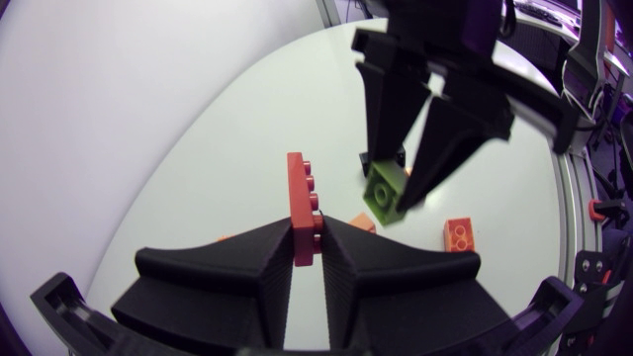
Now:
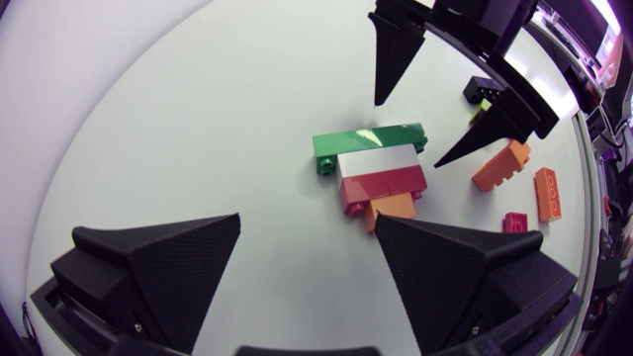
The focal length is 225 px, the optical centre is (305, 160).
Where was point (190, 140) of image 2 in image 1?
[183, 236]
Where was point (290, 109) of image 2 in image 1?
[230, 214]
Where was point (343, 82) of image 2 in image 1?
[262, 189]
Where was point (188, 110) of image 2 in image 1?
[182, 216]
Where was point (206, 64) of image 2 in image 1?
[191, 182]
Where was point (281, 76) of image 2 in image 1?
[228, 190]
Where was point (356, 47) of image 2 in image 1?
[278, 154]
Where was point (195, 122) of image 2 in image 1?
[185, 224]
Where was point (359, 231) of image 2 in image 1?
hidden
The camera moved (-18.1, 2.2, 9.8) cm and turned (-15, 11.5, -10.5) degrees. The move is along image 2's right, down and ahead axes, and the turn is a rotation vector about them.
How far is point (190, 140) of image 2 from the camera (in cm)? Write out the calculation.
In image 1: (183, 236)
Lens distortion: too large to triangulate
Estimated depth ≈ 21.8 cm
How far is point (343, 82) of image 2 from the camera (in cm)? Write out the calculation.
In image 1: (262, 189)
Lens distortion: small
With the camera's turn undone = (262, 189) rotated by (15, -11.5, 10.5) degrees = (213, 117)
Shift in x = 213 - 343 = -130 px
Pixels from centre = 213 - 305 = -92 px
Depth = (focal length · move right - pixels from centre · move ahead) / shift = (225 · (-18.1) - (-92) · 9.8) / (-130) = (-4072.5 - (-901.6)) / (-130) = -3170.9 / (-130) = 24.4 cm
